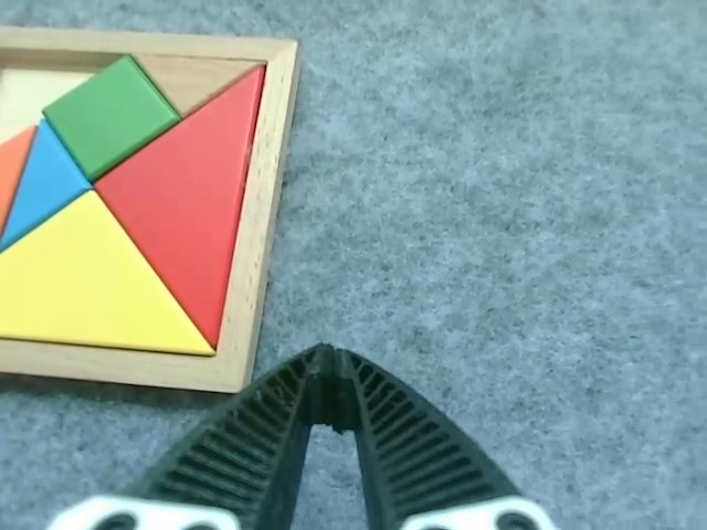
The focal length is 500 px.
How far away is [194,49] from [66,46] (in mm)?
46

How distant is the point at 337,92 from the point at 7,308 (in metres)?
0.12

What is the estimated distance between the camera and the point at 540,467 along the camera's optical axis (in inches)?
5.46

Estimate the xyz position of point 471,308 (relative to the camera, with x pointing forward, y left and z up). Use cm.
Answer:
(15.2, -3.2, -1.3)

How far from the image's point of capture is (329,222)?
0.16 metres

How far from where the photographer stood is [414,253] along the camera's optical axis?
0.16 metres

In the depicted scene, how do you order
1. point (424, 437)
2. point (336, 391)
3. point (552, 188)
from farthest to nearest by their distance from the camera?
point (552, 188) > point (336, 391) > point (424, 437)

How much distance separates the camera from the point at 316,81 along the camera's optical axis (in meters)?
0.18

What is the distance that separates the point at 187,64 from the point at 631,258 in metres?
0.16

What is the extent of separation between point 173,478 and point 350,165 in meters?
0.11

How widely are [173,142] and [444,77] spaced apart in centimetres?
9.5

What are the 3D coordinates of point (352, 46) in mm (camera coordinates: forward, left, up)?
(181, 5, 79)

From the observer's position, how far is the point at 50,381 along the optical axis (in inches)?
5.88

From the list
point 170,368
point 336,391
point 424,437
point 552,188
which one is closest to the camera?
point 424,437

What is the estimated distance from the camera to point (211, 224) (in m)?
0.15

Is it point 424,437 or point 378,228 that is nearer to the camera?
point 424,437

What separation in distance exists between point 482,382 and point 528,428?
1.8cm

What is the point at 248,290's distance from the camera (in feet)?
0.48

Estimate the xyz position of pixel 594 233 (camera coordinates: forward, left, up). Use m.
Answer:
(0.157, -0.072, 0.010)

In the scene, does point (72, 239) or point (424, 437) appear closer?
point (424, 437)

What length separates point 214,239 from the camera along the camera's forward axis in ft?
0.50

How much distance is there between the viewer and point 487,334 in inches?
5.88

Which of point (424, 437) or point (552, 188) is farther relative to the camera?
point (552, 188)
